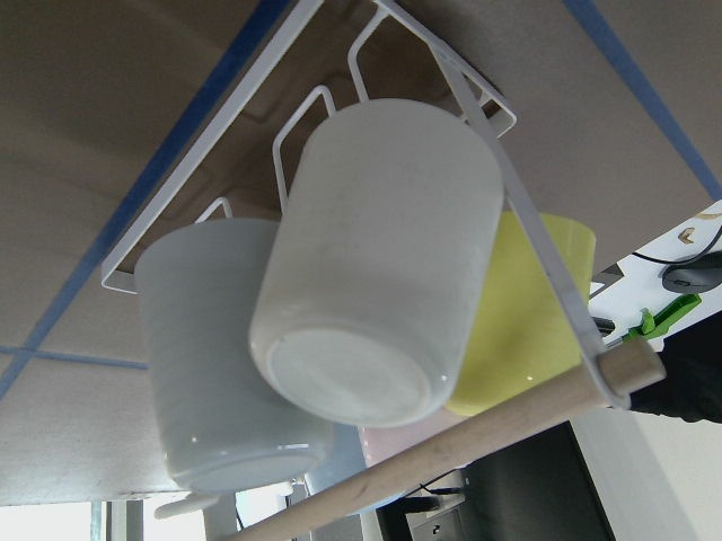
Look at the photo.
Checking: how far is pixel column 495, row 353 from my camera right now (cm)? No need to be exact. approximately 21 cm
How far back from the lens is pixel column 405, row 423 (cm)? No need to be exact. approximately 15 cm
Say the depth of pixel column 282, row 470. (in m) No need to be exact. approximately 0.18 m
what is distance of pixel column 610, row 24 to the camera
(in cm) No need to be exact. approximately 26 cm
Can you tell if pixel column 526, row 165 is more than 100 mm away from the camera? yes
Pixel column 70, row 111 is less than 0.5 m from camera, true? yes
